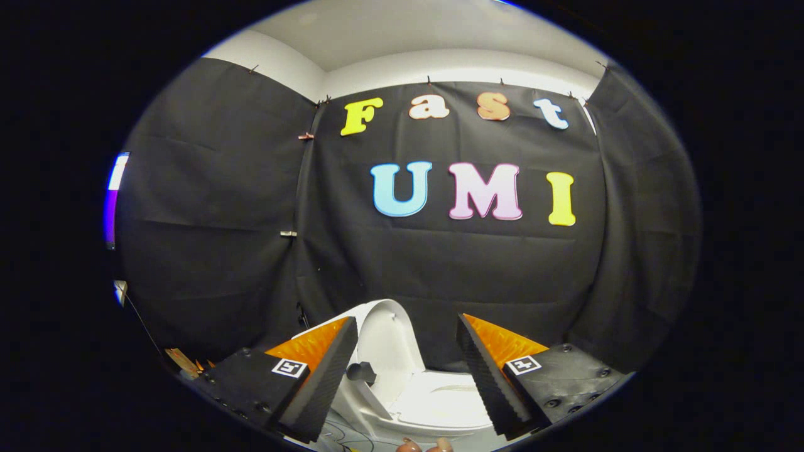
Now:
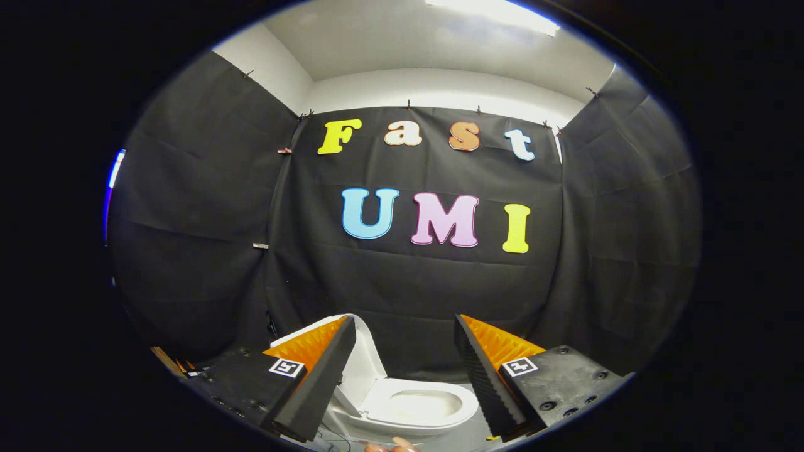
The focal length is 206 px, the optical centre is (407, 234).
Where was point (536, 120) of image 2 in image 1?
[560, 91]
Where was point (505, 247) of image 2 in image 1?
[551, 219]
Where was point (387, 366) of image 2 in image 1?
[427, 358]
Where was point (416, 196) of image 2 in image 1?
[451, 167]
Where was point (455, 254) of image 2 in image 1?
[498, 228]
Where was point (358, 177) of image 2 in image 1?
[386, 153]
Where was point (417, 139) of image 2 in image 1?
[444, 111]
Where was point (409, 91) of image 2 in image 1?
[427, 70]
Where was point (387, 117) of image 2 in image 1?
[408, 94]
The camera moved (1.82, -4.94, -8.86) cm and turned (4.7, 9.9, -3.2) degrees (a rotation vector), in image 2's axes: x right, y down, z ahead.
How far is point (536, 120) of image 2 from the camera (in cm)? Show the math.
Same point in image 1: (560, 91)
Lens distortion: too large to triangulate
Depth ≈ 121.2 cm
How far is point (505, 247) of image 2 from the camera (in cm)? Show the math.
Same point in image 1: (551, 219)
Lens distortion: too large to triangulate
Depth ≈ 99.9 cm
